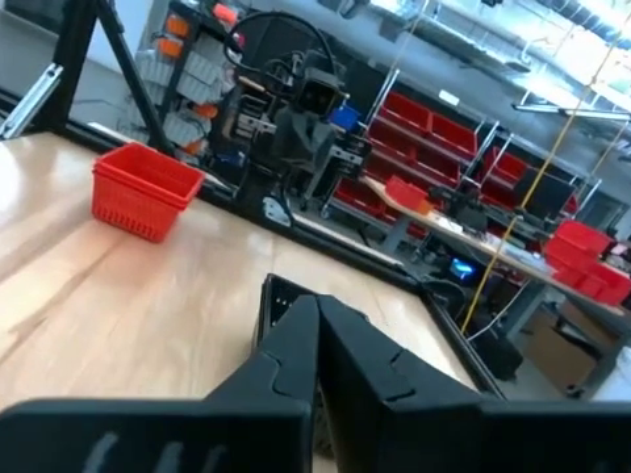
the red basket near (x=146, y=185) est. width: 10.4 centimeters
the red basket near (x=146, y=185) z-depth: 47.2 centimeters
